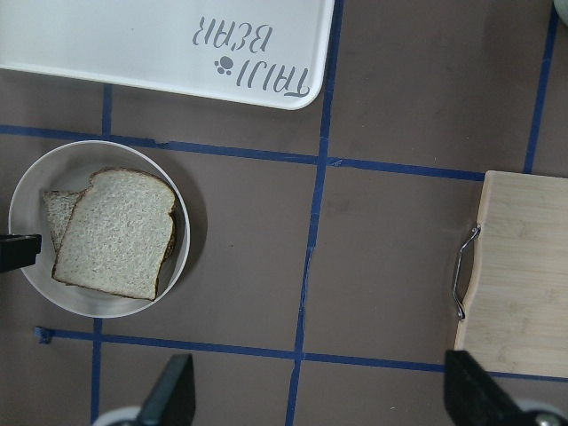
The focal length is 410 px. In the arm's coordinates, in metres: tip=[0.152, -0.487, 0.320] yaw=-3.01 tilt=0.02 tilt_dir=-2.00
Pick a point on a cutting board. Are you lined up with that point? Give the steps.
Cutting board: at (513, 328)
Spot straight below the gripper: (293, 238)
Error right in the image ~ 0.254 m
Error up in the image ~ -0.113 m
Image right, in the arm's axes = (cos(yaw), sin(yaw)) = (cos(-3.01), sin(-3.01)) = (-0.991, -0.131)
Image up, in the arm's axes = (-sin(yaw), cos(yaw)) = (0.131, -0.991)
Move = error right * image right + error up * image up = 0.254 * (-0.991, -0.131) + (-0.113) * (0.131, -0.991) = (-0.267, 0.079) m
New position = tip + move = (0.152, -0.487) + (-0.267, 0.079) = (-0.115, -0.408) m
Distance to move = sqrt((-0.267)**2 + 0.079**2) = 0.278 m
Lined up (within 0.02 m)? 0.278 >= 0.02, so no
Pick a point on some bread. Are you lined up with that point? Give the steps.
Bread: at (119, 232)
Spot straight below the gripper: (293, 238)
Error right in the image ~ -0.182 m
Error up in the image ~ 0.018 m
Image right, in the arm's axes = (cos(yaw), sin(yaw)) = (cos(-3.01), sin(-3.01)) = (-0.991, -0.131)
Image up, in the arm's axes = (-sin(yaw), cos(yaw)) = (0.131, -0.991)
Move = error right * image right + error up * image up = -0.182 * (-0.991, -0.131) + 0.018 * (0.131, -0.991) = (0.183, 0.006) m
New position = tip + move = (0.152, -0.487) + (0.183, 0.006) = (0.335, -0.481) m
Distance to move = sqrt(0.183**2 + 0.006**2) = 0.183 m
Lined up (within 0.02 m)? 0.183 >= 0.02, so no
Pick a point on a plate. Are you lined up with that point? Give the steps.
Plate: at (66, 168)
Spot straight below the gripper: (293, 238)
Error right in the image ~ -0.251 m
Error up in the image ~ 0.088 m
Image right, in the arm's axes = (cos(yaw), sin(yaw)) = (cos(-3.01), sin(-3.01)) = (-0.991, -0.131)
Image up, in the arm's axes = (-sin(yaw), cos(yaw)) = (0.131, -0.991)
Move = error right * image right + error up * image up = -0.251 * (-0.991, -0.131) + 0.088 * (0.131, -0.991) = (0.260, -0.054) m
New position = tip + move = (0.152, -0.487) + (0.260, -0.054) = (0.412, -0.541) m
Distance to move = sqrt(0.260**2 + (-0.054)**2) = 0.266 m
Lined up (within 0.02 m)? 0.266 >= 0.02, so no
